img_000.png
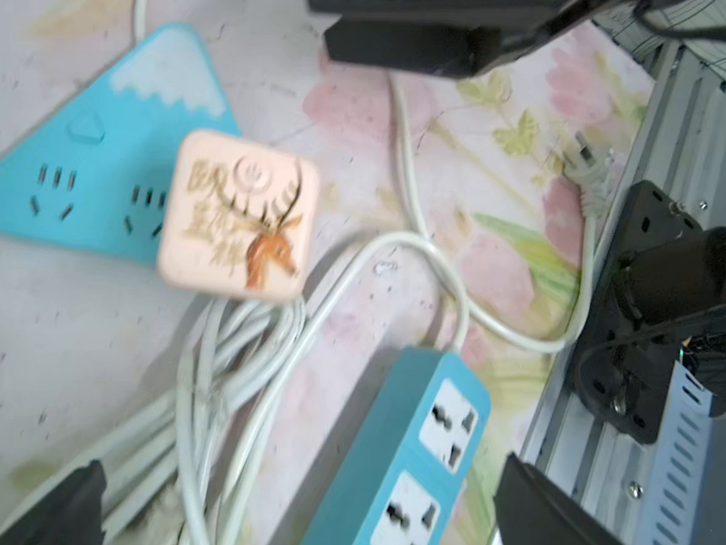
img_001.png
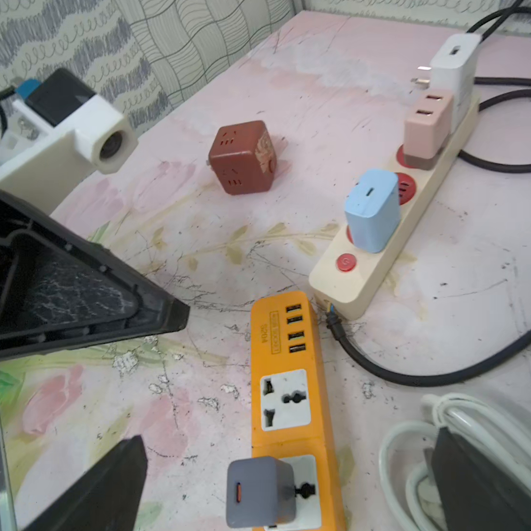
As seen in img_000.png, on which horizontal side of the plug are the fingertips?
right
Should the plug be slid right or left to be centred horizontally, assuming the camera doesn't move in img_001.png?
left
